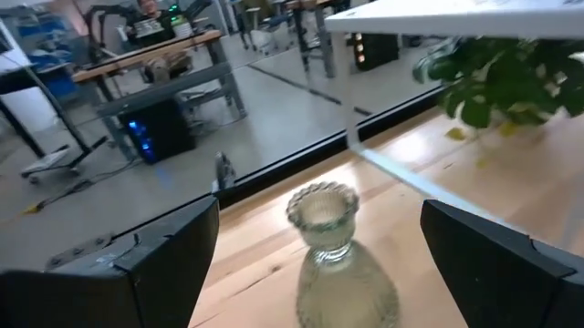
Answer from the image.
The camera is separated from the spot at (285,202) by 34.3 centimeters.
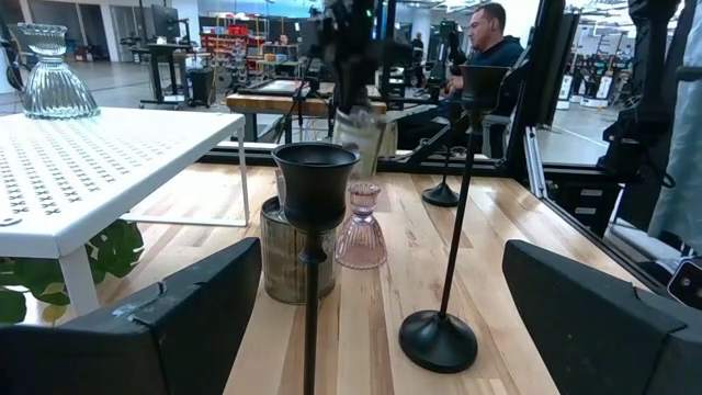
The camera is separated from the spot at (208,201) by 57.7 centimeters.
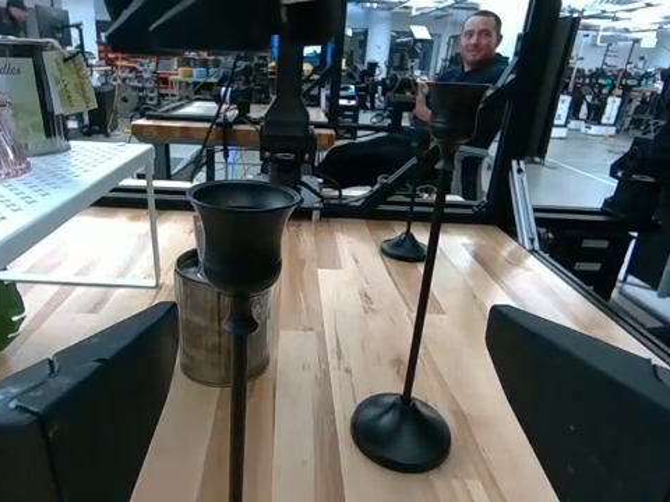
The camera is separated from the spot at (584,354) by 8.2 centimeters.
